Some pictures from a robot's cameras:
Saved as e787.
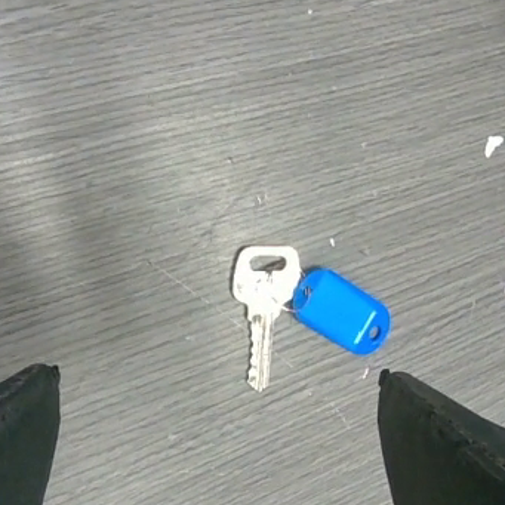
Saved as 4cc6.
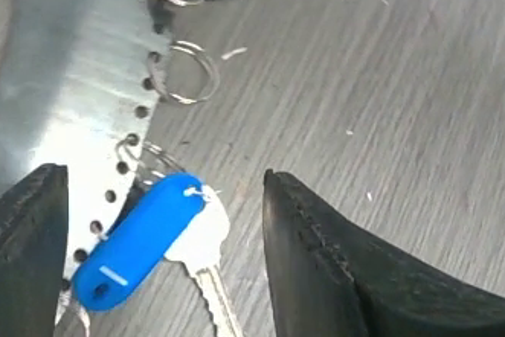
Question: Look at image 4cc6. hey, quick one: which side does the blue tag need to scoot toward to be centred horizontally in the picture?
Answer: right

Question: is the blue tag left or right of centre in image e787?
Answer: right

